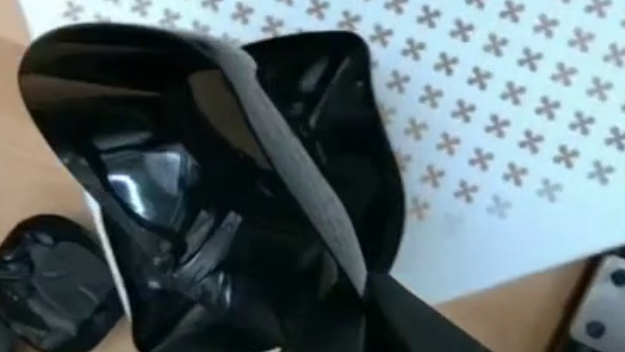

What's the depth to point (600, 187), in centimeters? 16.6 cm
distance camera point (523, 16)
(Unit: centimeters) 17.0 cm
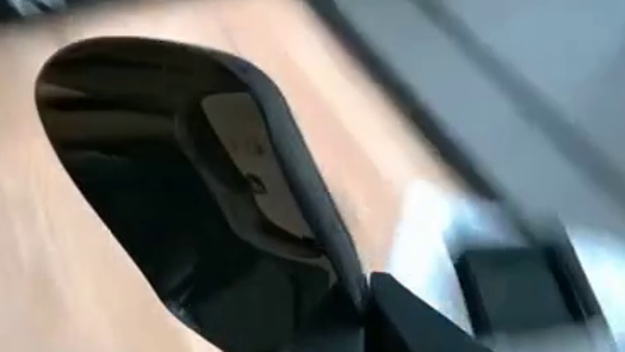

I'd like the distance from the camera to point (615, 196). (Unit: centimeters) 173.7 cm
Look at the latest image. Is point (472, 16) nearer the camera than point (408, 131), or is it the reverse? point (408, 131)
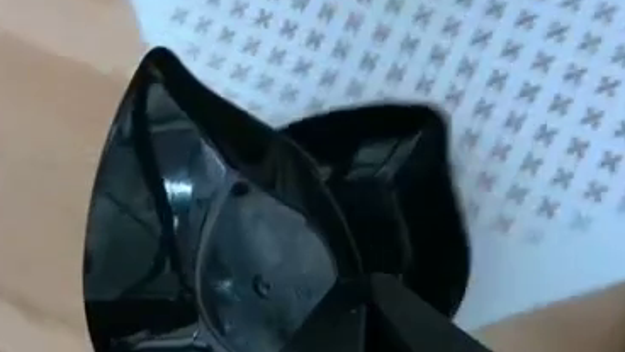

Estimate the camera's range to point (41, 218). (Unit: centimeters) 40.7 cm
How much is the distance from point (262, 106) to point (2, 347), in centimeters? 33.0 cm
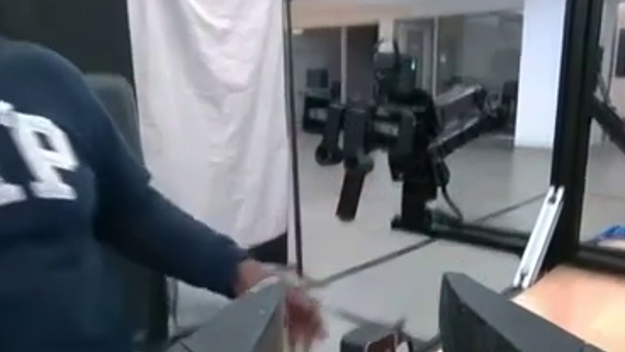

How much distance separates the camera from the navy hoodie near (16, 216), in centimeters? 57.5 cm
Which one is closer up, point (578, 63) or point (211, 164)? point (578, 63)
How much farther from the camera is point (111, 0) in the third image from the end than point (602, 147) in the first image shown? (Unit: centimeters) 48.9 cm
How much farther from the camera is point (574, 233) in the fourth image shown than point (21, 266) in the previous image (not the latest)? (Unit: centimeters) 35.0 cm
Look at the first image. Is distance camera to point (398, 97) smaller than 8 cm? no
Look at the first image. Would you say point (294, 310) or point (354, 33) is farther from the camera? point (354, 33)
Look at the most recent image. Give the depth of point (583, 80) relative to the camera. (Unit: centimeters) 71.6 cm
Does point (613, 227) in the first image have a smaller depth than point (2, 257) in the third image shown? yes
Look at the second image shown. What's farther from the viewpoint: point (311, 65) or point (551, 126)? point (551, 126)
